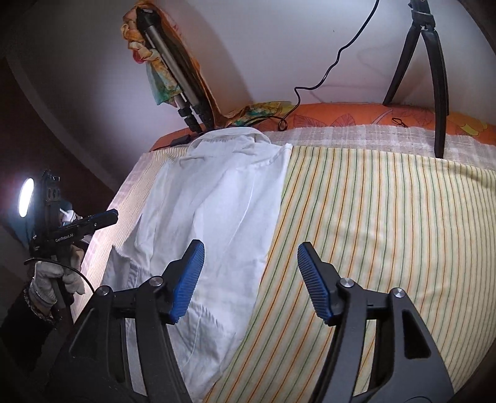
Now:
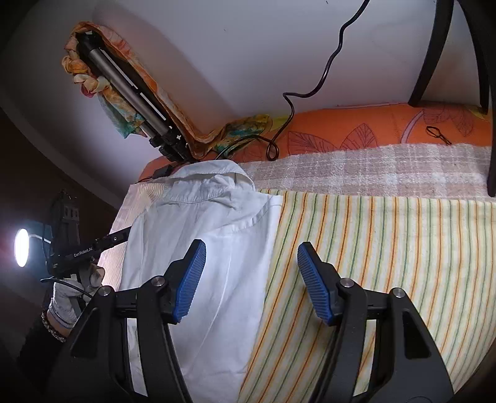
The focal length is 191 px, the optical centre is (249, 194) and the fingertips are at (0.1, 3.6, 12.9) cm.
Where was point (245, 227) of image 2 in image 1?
[263, 165]
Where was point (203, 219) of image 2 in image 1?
[229, 164]
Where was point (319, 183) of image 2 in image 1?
[315, 143]
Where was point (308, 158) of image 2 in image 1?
[308, 129]
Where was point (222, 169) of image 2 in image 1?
[245, 132]
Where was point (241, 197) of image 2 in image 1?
[262, 147]
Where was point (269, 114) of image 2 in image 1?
[281, 102]
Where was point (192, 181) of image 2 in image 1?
[215, 142]
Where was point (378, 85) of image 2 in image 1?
[361, 90]
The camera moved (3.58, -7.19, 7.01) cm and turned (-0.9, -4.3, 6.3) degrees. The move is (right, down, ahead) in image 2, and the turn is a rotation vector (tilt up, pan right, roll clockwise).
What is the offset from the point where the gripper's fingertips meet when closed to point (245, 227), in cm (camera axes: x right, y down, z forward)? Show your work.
Match in image 1: (263, 165)
Lens distortion: small
Corrected for the turn = (263, 165) rotated by (0.9, 4.3, -6.3) degrees = (274, 160)
Disparity in y = 160 − 227 = -67 px
Pixels from centre = 160 − 194 = -34 px
Depth = (focal length × move down − pixels from centre × move ahead) / disparity = (191 × (-7.19) − (-34) × 7.01) / (-67) = (-1373.29 − (-238.34)) / (-67) = -1134.95 / (-67) = 16.9 cm
Right of the camera = (x − centre x) × depth / focal length = (245 − 249) × 16.9 / 191 = -0.4 cm
Down from the camera = (y − centre y) × depth / focal length = (227 − 194) × 16.9 / 191 = 2.9 cm
Offset = (right, down, depth) − fingertips = (-0.4, 2.9, 16.9) − (0.1, 3.6, 12.9) = (-0.5, -0.7, 4.0) cm
Between the fingers? no
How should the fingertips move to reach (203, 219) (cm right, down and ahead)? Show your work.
Match in image 1: (229, 164)
Lens distortion: small
Corrected for the turn = (229, 164) rotated by (0.9, 4.3, -6.3) degrees = (240, 163)
Disparity in y = 163 − 219 = -56 px
Pixels from centre = 163 − 194 = -31 px
Depth = (focal length × move down − pixels from centre × move ahead) / disparity = (191 × (-7.19) − (-31) × 7.01) / (-56) = (-1373.29 − (-217.31)) / (-56) = -1155.98 / (-56) = 20.6 cm
Right of the camera = (x − centre x) × depth / focal length = (203 − 249) × 20.6 / 191 = -5.0 cm
Down from the camera = (y − centre y) × depth / focal length = (219 − 194) × 20.6 / 191 = 2.7 cm
Offset = (right, down, depth) − fingertips = (-5.0, 2.7, 20.6) − (0.1, 3.6, 12.9) = (-5.1, -0.9, 7.7) cm
Between the fingers? no
